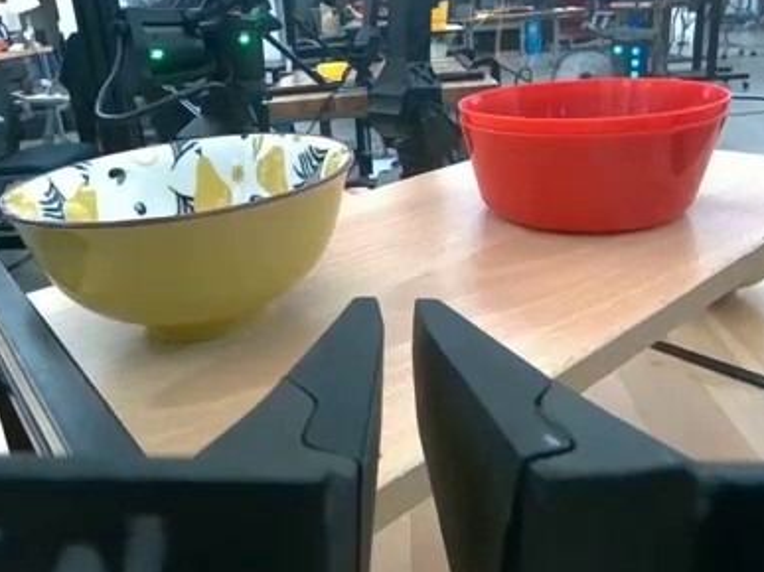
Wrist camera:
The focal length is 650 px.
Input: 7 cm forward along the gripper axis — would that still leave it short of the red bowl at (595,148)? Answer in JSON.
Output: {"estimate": true}
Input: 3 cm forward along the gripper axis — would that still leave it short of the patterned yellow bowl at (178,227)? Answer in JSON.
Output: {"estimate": true}
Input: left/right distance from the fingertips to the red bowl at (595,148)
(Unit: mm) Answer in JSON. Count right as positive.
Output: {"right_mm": 92}
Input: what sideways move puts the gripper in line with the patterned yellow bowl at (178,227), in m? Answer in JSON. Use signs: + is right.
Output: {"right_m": -0.053}
